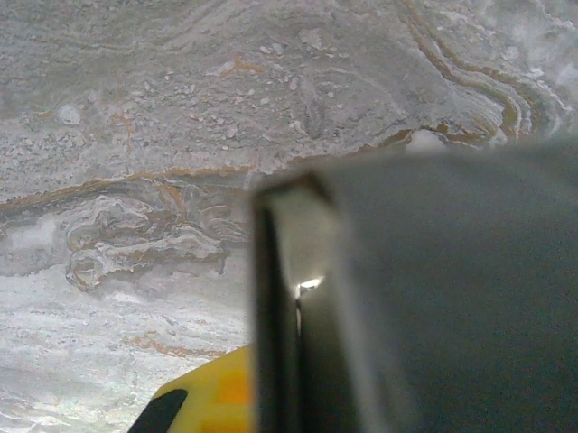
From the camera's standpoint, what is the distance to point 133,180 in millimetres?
192

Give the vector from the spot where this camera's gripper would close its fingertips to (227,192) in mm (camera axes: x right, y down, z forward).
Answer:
(-37, -48, 99)

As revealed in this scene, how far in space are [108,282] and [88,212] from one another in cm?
4.9

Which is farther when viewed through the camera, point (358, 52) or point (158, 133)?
point (158, 133)

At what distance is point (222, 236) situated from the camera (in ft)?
0.67

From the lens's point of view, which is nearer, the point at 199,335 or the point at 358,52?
the point at 358,52

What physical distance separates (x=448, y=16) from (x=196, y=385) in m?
0.17

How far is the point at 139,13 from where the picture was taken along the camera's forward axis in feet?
0.51

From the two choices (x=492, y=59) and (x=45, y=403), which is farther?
(x=45, y=403)

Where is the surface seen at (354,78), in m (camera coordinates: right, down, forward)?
(0.028, -0.064, 0.164)

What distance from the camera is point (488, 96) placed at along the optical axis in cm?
16.5

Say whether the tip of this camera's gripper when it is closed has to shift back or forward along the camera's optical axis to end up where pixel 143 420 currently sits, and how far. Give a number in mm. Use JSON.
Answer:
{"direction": "back", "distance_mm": 39}

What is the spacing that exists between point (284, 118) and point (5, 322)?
0.785ft

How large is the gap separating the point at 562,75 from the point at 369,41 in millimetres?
89

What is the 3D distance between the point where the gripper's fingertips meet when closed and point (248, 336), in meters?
0.15

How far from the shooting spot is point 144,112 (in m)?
0.17

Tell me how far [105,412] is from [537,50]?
370 mm

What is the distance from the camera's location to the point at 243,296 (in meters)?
0.22

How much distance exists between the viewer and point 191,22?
0.16 metres

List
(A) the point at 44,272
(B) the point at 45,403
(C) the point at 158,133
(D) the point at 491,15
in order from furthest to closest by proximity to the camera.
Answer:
(B) the point at 45,403 → (A) the point at 44,272 → (C) the point at 158,133 → (D) the point at 491,15

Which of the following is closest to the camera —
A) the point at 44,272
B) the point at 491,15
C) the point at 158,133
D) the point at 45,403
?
the point at 491,15

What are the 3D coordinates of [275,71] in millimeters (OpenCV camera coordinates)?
(-9, -68, 164)

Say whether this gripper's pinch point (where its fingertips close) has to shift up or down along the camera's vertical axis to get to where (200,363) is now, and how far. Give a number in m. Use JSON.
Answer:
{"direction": "down", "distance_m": 0.069}

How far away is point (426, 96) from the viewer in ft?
0.55

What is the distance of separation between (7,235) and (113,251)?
0.06m

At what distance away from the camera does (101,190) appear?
0.640 feet

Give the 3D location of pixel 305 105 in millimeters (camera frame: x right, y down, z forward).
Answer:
(6, -54, 171)
